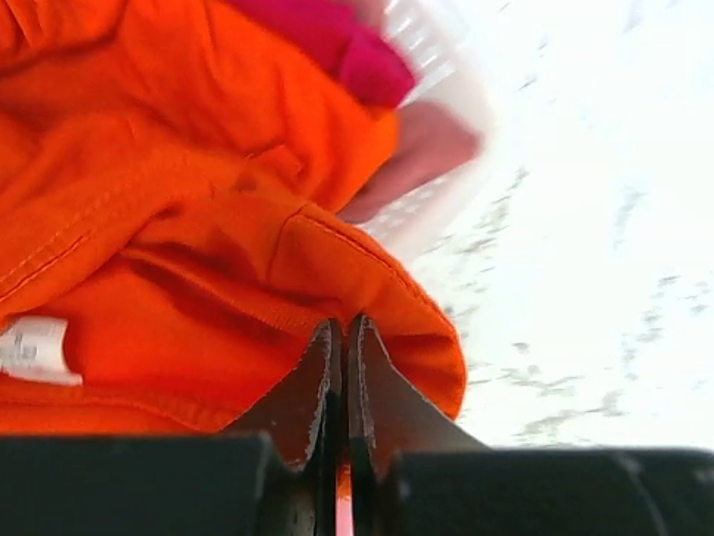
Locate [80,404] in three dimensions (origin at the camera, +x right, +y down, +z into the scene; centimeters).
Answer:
(-9.3, 4.6, 19.2)

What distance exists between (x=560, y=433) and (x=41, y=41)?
15.84 inches

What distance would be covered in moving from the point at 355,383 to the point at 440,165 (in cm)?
19.8

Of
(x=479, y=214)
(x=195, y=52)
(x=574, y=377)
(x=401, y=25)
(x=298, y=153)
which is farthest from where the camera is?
(x=574, y=377)

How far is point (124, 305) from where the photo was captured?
0.646ft

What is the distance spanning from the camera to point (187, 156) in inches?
8.46

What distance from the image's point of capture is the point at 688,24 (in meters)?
0.453

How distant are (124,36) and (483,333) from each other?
0.290m

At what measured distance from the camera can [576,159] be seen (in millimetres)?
424

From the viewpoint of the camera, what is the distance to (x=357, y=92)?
25.1 centimetres

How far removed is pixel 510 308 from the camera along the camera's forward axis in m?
0.411

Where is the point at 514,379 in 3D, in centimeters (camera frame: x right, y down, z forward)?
(11.3, 8.0, 41.4)

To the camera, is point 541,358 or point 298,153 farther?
point 541,358

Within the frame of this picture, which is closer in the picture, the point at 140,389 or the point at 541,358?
the point at 140,389

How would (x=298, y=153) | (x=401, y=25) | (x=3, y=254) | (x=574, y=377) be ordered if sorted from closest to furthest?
(x=3, y=254), (x=298, y=153), (x=401, y=25), (x=574, y=377)

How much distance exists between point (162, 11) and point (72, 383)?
142 millimetres

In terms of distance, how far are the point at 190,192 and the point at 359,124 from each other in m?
0.079

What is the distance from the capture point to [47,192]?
20.9 centimetres

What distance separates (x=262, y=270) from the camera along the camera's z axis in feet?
0.571

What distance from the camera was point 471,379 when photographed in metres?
0.403

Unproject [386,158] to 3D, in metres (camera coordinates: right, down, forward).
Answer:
(0.014, -0.050, 0.265)

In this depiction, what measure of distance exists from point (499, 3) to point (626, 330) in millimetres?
260

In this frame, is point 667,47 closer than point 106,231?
No
